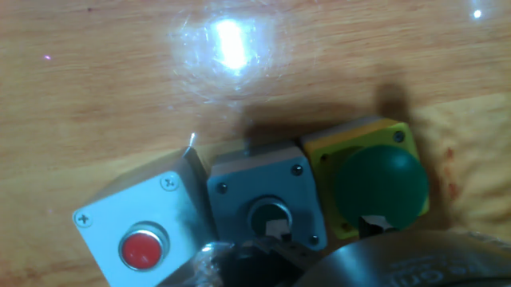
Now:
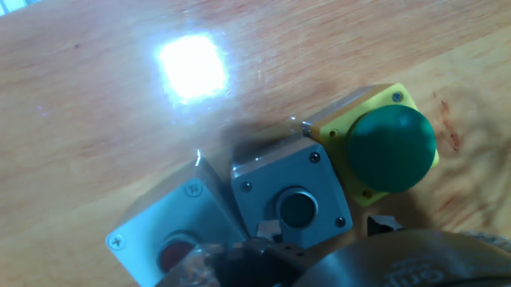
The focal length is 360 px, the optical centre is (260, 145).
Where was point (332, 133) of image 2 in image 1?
[323, 158]
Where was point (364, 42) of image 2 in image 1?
[382, 70]
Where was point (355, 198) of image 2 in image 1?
[333, 228]
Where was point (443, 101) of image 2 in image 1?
[449, 148]
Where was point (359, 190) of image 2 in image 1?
[338, 221]
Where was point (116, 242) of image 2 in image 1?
[83, 219]
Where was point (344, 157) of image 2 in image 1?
[330, 184]
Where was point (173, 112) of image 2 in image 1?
[173, 97]
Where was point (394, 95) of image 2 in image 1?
[396, 134]
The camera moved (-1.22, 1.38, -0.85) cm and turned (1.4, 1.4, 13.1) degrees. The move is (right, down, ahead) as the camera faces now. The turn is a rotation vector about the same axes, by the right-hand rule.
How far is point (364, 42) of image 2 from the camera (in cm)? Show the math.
In image 1: (382, 70)
Lens distortion: small
With the camera's turn undone = (382, 70) rotated by (-1.4, -1.4, -13.1) degrees = (353, 55)
Shift in y = 55 − 42 = 13 px
Pixels from centre = 55 − 145 = -90 px
Depth = (focal length × move down − pixels from centre × move ahead) ÷ shift = (360 × 1.38 − (-90) × (-0.85)) ÷ 13 = (496.8 − 76.5) ÷ 13 = 420.3 ÷ 13 = 32.3 cm
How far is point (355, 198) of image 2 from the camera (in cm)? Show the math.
In image 1: (333, 228)
Lens distortion: small
With the camera's turn undone = (333, 228) rotated by (-1.4, -1.4, -13.1) degrees = (342, 219)
Shift in y = 219 − 198 = 21 px
Pixels from centre = 219 − 145 = 74 px
Depth = (focal length × move down − pixels from centre × move ahead) ÷ shift = (360 × 1.38 − 74 × (-0.85)) ÷ 21 = (496.8 − (-62.9)) ÷ 21 = 559.7 ÷ 21 = 26.7 cm
